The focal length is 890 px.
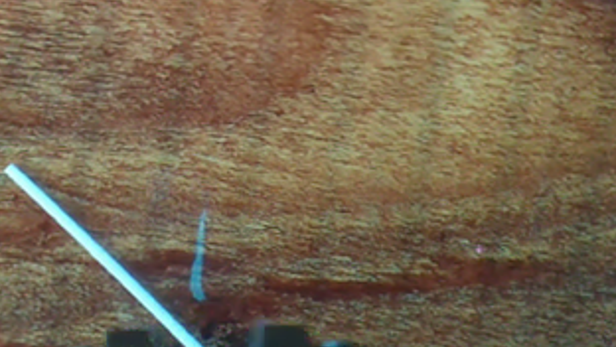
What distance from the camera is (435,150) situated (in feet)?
1.403

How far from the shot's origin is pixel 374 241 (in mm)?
430

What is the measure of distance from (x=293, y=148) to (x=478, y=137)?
8.7cm

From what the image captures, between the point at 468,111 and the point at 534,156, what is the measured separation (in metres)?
0.037

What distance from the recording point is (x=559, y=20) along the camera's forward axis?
0.426 meters

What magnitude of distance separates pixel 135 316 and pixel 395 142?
0.148m

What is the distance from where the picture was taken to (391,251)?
43.1cm

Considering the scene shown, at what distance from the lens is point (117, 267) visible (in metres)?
0.416

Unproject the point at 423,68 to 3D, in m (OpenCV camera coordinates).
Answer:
(0.054, -0.050, 0.424)

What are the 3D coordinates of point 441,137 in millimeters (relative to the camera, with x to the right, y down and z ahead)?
(62, -17, 427)

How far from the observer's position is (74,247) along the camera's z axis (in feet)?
1.380

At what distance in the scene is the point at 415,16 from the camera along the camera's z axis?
0.421m

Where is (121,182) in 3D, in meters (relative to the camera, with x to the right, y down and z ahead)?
(-0.088, 0.005, 0.419)

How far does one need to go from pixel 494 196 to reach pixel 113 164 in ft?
0.591

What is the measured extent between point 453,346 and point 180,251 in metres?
0.136

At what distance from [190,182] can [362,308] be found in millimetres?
101

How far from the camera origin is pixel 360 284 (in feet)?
1.416

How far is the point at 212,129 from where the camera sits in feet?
1.377
